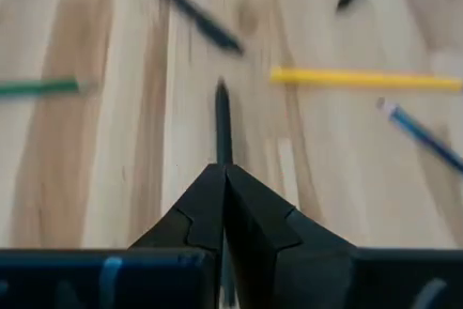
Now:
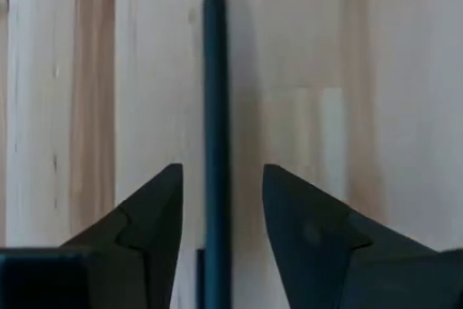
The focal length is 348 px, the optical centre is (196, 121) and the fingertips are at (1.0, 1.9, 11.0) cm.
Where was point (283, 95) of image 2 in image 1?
[259, 144]
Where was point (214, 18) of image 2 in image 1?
[222, 99]
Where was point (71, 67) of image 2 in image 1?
[138, 121]
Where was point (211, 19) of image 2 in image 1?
[220, 100]
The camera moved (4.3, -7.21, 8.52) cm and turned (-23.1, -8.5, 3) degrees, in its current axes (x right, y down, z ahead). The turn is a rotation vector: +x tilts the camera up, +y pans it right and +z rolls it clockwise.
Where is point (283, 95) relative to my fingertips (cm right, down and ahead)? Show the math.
Same point in image 1: (259, 144)
Lens distortion: small
Corrected for the turn = (259, 144) rotated by (23.1, 8.5, -3) degrees = (318, -9)
Disparity in y = -9 - 95 = -104 px
Pixels from centre = -9 - 121 = -130 px
Depth = (focal length * move down - pixels from centre * move ahead) / disparity = (348 * (-7.21) - (-130) * 8.52) / (-104) = (-2509.08 - (-1107.6)) / (-104) = -1401.48 / (-104) = 13.5 cm
Right of the camera = (x - centre x) * depth / focal length = (283 - 196) * 13.5 / 348 = 3.4 cm
Down from the camera = (y - centre y) * depth / focal length = (95 - 121) * 13.5 / 348 = -1.0 cm
From the fingertips = (right, down, depth) - fingertips = (3.4, -1.0, 13.5) - (1.0, 1.9, 11.0) = (2.4, -2.9, 2.5) cm
Between the fingers? no
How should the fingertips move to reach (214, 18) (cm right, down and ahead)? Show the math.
Same point in image 1: (222, 99)
Lens distortion: small
Corrected for the turn = (222, 99) rotated by (23.1, 8.5, -3) degrees = (277, -60)
Disparity in y = -60 - 18 = -78 px
Pixels from centre = -60 - 121 = -181 px
Depth = (focal length * move down - pixels from centre * move ahead) / disparity = (348 * (-7.21) - (-181) * 8.52) / (-78) = (-2509.08 - (-1542.12)) / (-78) = -966.96 / (-78) = 12.4 cm
Right of the camera = (x - centre x) * depth / focal length = (214 - 196) * 12.4 / 348 = 0.6 cm
Down from the camera = (y - centre y) * depth / focal length = (18 - 121) * 12.4 / 348 = -3.7 cm
From the fingertips = (right, down, depth) - fingertips = (0.6, -3.7, 12.4) - (1.0, 1.9, 11.0) = (-0.4, -5.6, 1.4) cm
Between the fingers? no
